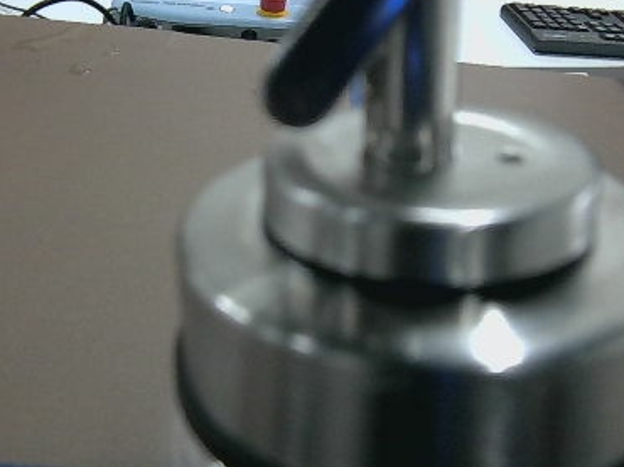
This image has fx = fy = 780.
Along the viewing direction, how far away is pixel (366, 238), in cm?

15.9cm

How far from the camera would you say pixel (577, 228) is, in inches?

6.9in

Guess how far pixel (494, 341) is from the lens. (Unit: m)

0.156m

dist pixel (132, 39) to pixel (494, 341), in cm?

47.5cm

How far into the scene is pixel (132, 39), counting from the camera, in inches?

22.4in

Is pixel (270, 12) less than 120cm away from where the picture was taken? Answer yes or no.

Yes

